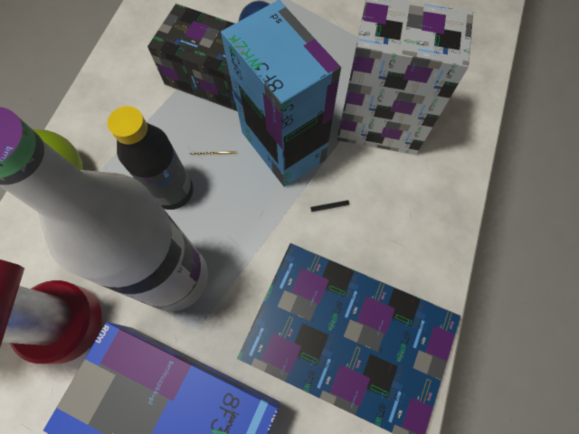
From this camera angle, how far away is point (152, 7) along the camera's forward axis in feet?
1.934

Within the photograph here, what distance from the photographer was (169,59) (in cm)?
48.4

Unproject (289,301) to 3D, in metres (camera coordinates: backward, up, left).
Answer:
(-0.436, -0.088, 0.000)

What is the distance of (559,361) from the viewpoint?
1143 millimetres

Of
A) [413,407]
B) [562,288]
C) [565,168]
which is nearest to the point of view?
[413,407]

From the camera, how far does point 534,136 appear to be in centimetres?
137.5

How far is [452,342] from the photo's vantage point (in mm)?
422

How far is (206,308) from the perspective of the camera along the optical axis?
1.474ft

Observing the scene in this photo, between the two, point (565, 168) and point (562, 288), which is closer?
point (562, 288)

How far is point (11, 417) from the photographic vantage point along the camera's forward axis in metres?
0.415

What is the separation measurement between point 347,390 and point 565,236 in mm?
1161

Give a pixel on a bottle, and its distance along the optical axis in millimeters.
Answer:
(101,222), 246 millimeters

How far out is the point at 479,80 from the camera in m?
0.547

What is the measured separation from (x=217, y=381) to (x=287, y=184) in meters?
0.232

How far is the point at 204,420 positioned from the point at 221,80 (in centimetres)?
35.4

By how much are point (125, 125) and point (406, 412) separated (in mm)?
369

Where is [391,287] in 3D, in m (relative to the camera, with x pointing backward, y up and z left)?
(-0.440, -0.075, -0.107)

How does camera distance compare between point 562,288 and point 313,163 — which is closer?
point 313,163

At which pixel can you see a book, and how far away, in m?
(352,341), 0.422 m
